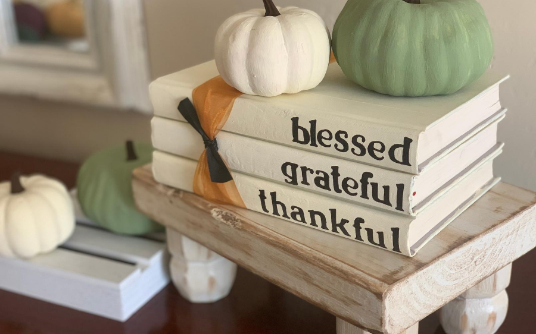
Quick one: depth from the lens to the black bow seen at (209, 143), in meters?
roughly 0.723m
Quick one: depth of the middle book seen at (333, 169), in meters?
roughly 0.658m
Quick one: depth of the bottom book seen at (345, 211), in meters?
roughly 0.667m
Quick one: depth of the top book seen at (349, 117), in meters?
roughly 0.641m
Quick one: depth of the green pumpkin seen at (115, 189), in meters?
roughly 0.899m
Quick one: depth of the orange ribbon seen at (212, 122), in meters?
roughly 0.713m
